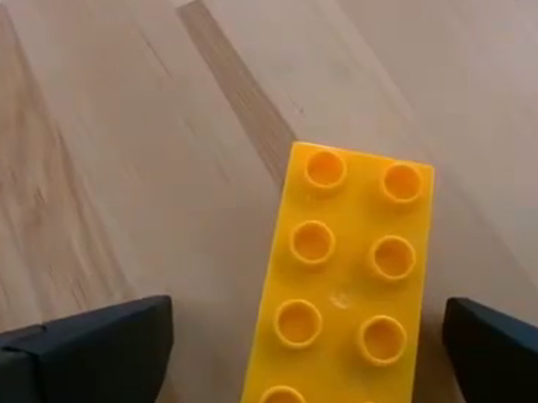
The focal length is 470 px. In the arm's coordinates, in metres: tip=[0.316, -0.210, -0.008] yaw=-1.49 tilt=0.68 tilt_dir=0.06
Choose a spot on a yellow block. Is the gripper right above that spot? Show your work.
Yellow block: at (346, 316)
Where the gripper would land: (307, 322)
Offset right in the image ≈ 0.005 m
Offset up in the image ≈ -0.003 m
Image right, in the arm's axes = (cos(yaw), sin(yaw)) = (cos(-1.49), sin(-1.49)) = (0.081, -0.997)
Image up, in the arm's axes = (-sin(yaw), cos(yaw)) = (0.997, 0.081)
Move = offset right * image right + offset up * image up = 0.005 * (0.081, -0.997) + (-0.003) * (0.997, 0.081) = (-0.003, -0.005) m
Goal = tip + move = (0.316, -0.210) + (-0.003, -0.005) = (0.313, -0.215) m
Length of the move = sqrt((-0.003)^2 + (-0.005)^2) = 0.006 m
Lined up (within 0.02 m)? 0.006 < 0.02, so yes
